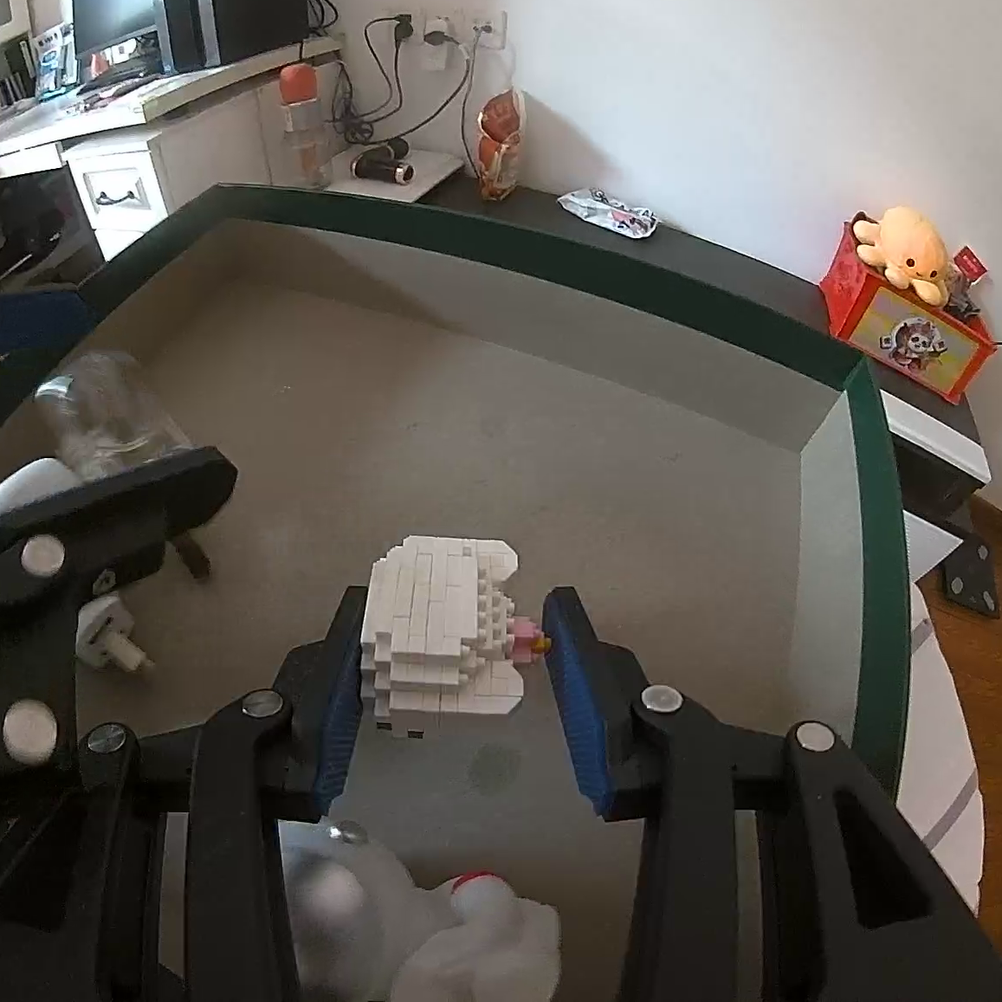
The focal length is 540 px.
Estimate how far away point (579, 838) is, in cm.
10.8
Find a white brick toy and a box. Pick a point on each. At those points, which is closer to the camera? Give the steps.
White brick toy: pixel (435, 628), depth: about 9.5 cm
Box: pixel (888, 327), depth: about 67.1 cm
Depths: 9.5 < 67.1
Closer to the camera: white brick toy
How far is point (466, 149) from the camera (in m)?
0.988
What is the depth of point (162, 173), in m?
0.673
